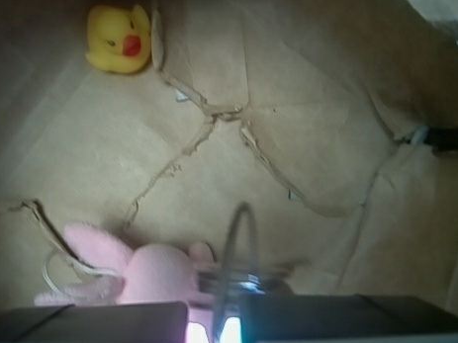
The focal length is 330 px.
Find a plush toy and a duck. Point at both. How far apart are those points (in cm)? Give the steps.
Plush toy: pixel (146, 273), depth ≈ 13.4 cm
Duck: pixel (120, 40), depth ≈ 14.6 cm
Gap in the image plane ≈ 10.5 cm
Depth gap = 14.6 - 13.4 = 1.2 cm
Total distance = √(gap in the image plane² + depth gap²) = √(10.5² + 1.2²) = 10.6 cm
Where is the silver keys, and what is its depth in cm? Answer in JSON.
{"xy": [238, 265], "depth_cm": 17.0}
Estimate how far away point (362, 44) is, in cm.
15.4
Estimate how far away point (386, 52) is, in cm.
14.5
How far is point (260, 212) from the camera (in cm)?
17.3
